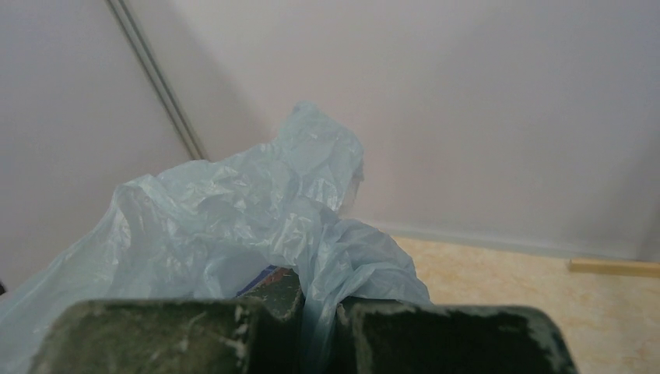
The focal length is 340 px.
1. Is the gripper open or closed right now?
Closed or nearly closed
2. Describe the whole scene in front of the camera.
Two dark, worn gripper fingers are at the bottom of the view, with a crumpled, pale blue translucent plastic bag around and between them. Behind them is a beige, marble-patterned surface with a light wooden strip on the right. Plain pale walls fill the background, with a grey strip running up the left side.
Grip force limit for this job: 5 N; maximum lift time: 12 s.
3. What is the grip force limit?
5 N
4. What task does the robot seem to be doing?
It seems to be handling a thin plastic bag, perhaps picking it up or moving it.
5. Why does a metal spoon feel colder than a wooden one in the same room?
Metal conducts heat away from your hand faster than wood does.
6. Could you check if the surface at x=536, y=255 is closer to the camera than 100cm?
yes
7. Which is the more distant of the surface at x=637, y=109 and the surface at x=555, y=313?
the surface at x=555, y=313
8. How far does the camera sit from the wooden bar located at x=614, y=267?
57.2cm
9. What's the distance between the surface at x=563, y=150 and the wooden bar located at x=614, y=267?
22.7cm
